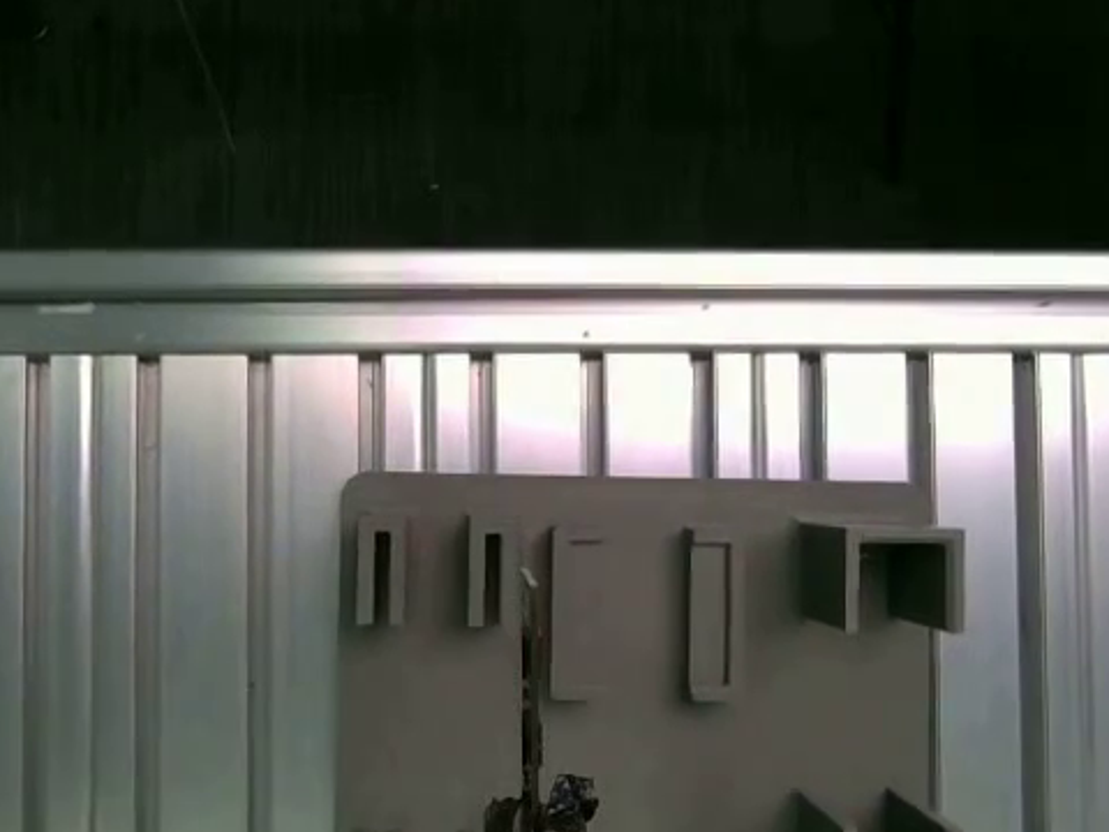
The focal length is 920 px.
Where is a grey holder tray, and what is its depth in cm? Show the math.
Position in the image: (745, 627)
Edges: (341, 703), (932, 714)
Apparent span = sqrt((932 - 341)^2 + (714 - 703)^2) = 591 px
Real span ≈ 20.7 cm
Depth = focal length * real span / apparent span = 920 * 20.7 / 591 = 32.2 cm
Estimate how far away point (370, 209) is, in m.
1.10
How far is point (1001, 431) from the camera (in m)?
0.33
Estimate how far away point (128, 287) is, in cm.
32.6
